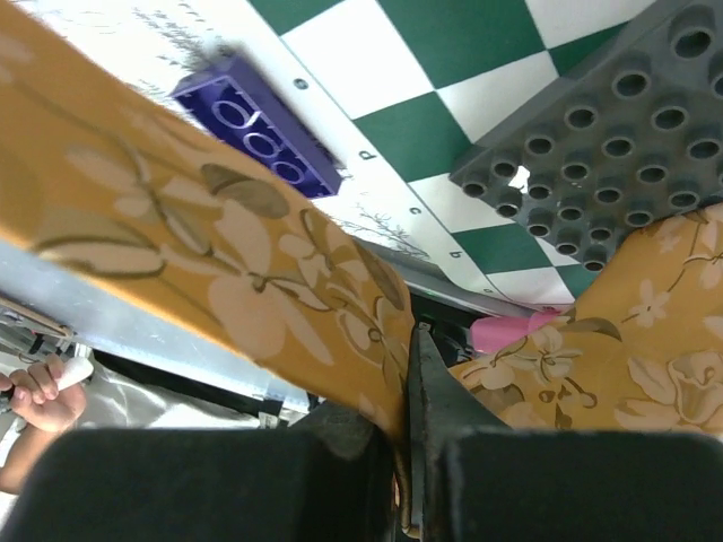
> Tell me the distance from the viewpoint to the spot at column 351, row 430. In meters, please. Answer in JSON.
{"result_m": 0.073}
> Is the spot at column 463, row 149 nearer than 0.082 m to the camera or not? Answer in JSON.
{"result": false}
